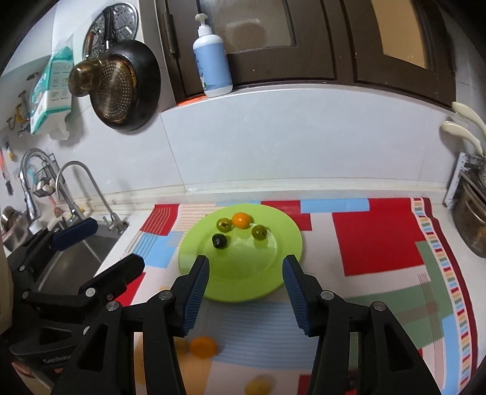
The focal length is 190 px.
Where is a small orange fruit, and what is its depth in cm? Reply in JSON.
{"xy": [240, 220], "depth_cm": 35.6}
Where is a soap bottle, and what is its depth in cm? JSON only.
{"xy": [211, 59], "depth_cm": 25.7}
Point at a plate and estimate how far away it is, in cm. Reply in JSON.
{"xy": [245, 270], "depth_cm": 29.1}
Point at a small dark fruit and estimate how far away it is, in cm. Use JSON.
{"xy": [220, 242], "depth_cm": 32.6}
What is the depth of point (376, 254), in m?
0.264
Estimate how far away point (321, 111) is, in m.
0.283
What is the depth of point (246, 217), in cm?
35.8
